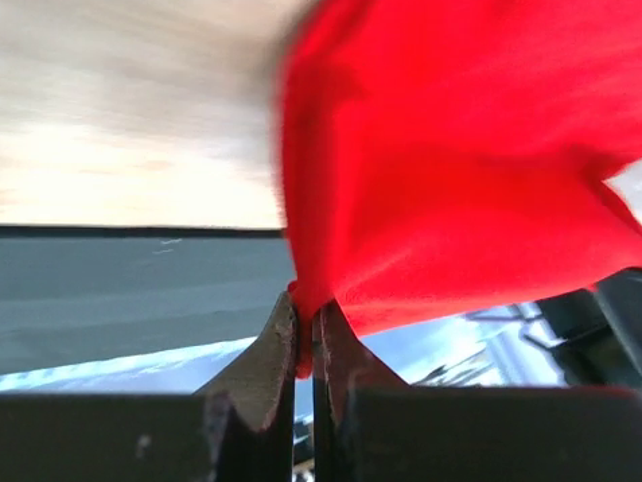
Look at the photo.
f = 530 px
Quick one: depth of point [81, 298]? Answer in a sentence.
From where the picture was taken, point [81, 298] is about 19.8 centimeters away.

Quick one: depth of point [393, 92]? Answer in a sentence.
From where the picture was taken, point [393, 92] is about 16.0 centimeters away.

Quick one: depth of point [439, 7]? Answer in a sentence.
From where the picture was taken, point [439, 7] is about 13.7 centimeters away.

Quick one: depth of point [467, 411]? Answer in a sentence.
From where the picture was taken, point [467, 411] is about 3.4 centimeters away.

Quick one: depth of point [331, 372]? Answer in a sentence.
From where the picture was taken, point [331, 372] is about 9.1 centimeters away.

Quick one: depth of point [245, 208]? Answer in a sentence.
From where the picture was taken, point [245, 208] is about 19.5 centimeters away.

